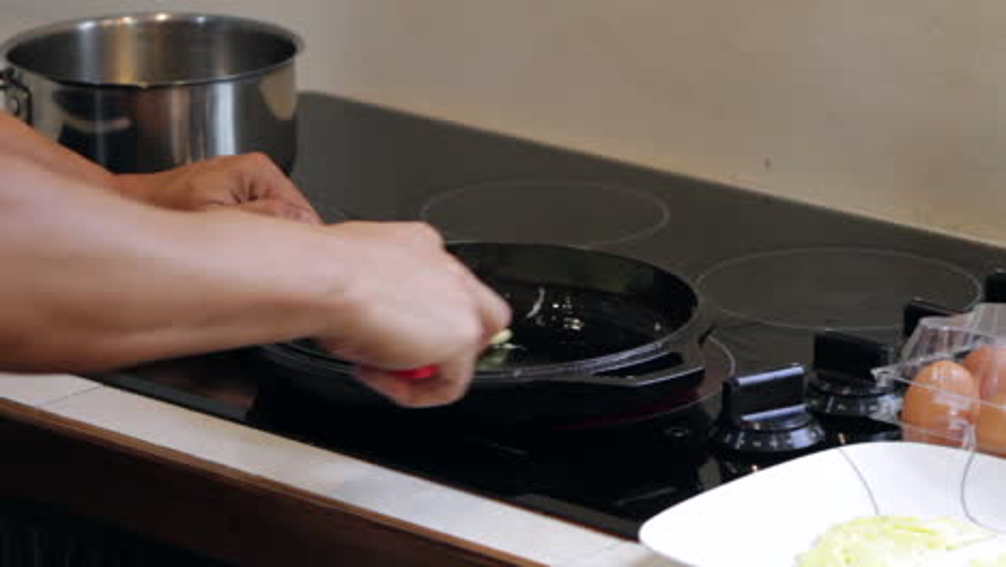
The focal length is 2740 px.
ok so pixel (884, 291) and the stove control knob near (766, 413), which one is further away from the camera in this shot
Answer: Pixel (884, 291).
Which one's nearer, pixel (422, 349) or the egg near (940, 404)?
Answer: Pixel (422, 349).
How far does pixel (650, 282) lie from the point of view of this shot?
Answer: Roughly 1.79 meters.
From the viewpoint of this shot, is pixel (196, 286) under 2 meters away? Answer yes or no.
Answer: Yes.
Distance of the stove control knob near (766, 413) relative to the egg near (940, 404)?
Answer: Roughly 0.11 meters.
